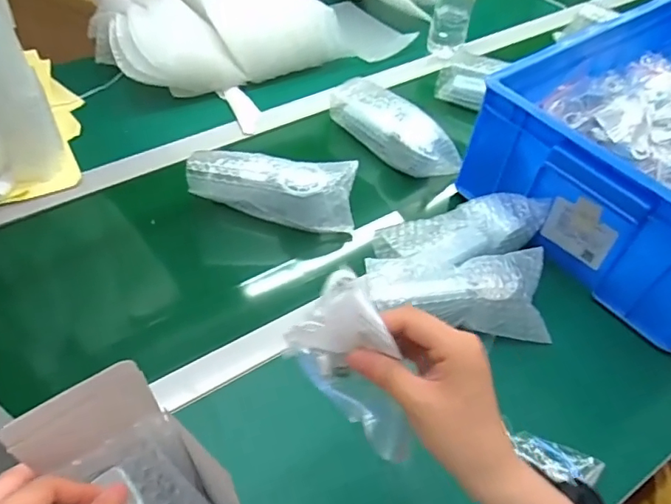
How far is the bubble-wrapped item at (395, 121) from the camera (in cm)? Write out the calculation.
Opposite edges: (344, 83), (454, 174)
True size ≈ 20.7 cm
Size in the image = √((454 − 344)² + (174 − 83)²) = 143 px
Focal length ≈ 510 px
Distance from the camera = focal length × true size ÷ size in the image = 510 × 20.7 ÷ 143 = 73.8 cm
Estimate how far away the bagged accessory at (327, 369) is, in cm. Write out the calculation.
Opposite edges: (291, 326), (410, 454)
True size ≈ 9.9 cm
Size in the image = √((410 − 291)² + (454 − 326)²) = 175 px
Distance from the camera = focal length × true size ÷ size in the image = 510 × 9.9 ÷ 175 = 28.9 cm
